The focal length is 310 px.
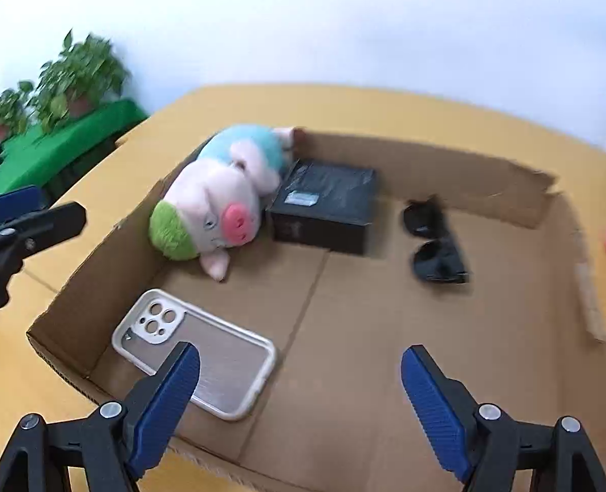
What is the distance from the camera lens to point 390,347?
9.70 inches

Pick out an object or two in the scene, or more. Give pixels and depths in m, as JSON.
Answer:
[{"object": "black carton", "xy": [327, 204], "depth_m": 0.310}, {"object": "pink pig plush", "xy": [216, 203], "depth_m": 0.277}, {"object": "open cardboard box", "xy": [450, 162], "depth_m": 0.332}]

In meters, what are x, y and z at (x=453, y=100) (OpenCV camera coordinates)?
(0.407, -0.398, 0.709)

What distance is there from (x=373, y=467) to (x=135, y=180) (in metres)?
0.540

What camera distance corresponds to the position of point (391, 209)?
370 millimetres

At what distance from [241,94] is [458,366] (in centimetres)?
81.7

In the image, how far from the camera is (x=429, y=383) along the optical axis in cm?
8.5

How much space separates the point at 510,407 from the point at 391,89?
0.802m

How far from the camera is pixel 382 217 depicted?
0.362 meters

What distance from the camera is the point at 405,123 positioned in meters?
0.579

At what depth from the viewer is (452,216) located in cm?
35.6

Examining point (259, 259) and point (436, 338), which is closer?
point (436, 338)

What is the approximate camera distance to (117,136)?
3.359 feet

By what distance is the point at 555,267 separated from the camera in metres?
0.258

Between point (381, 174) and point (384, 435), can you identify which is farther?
point (381, 174)

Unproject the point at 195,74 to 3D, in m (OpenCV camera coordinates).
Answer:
(-0.356, -0.579, 0.889)

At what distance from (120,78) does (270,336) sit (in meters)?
1.158

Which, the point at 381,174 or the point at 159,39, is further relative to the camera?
the point at 159,39
